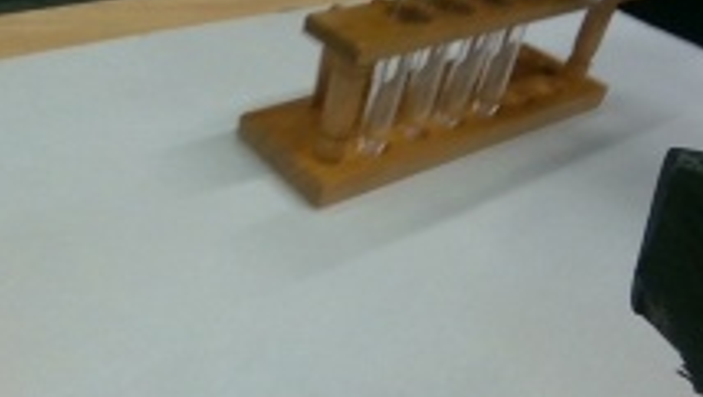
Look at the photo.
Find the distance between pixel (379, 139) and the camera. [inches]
14.2 inches.
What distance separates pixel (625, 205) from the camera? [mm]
403 millimetres.
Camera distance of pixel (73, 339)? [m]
0.248 metres.
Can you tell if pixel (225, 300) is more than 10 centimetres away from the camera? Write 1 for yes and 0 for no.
1
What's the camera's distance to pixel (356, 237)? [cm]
33.1 centimetres.
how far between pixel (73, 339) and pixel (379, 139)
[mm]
179 millimetres.
